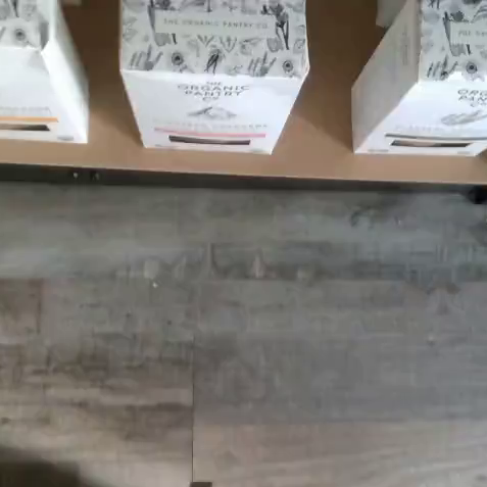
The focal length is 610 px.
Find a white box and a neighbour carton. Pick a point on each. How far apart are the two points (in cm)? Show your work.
White box: at (464, 82), depth ≈ 41.5 cm
Neighbour carton: at (214, 78), depth ≈ 40.1 cm
Difference in the image plane ≈ 16.6 cm
Depth difference = 41.5 − 40.1 = 1.4 cm
Straight-line distance = √(difference in the image plane² + depth difference²) = √(16.6² + 1.4²) = 16.7 cm
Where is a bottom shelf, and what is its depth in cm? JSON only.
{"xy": [234, 162], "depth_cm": 57.8}
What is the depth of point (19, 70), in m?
0.41
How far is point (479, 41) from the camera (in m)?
0.41
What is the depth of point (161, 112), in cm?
46.6
